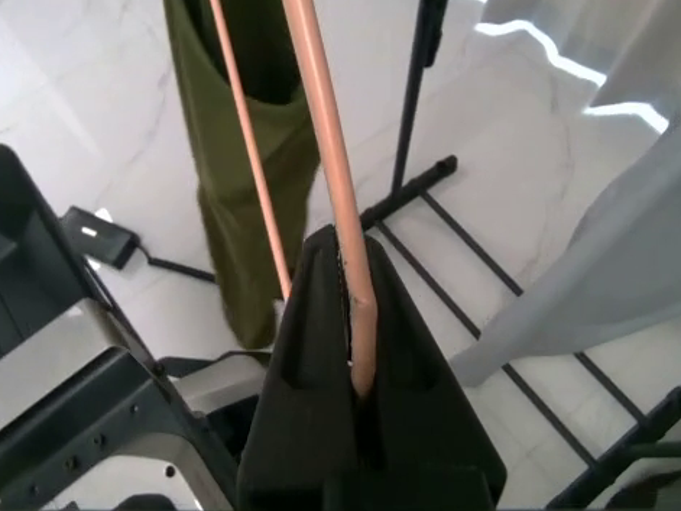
[request] Quick one: depth of point 187,223? (in metres) Tell me briefly.
[reply] Its depth is about 1.187 m.
[request] how far is it point 77,136 to point 187,223
(in metres) Tell me briefly.
[reply] Roughly 0.462 m in a straight line.
[request] Which one's further back, point 18,209 or point 152,290? Tell me briefly.
[reply] Point 152,290, by depth.
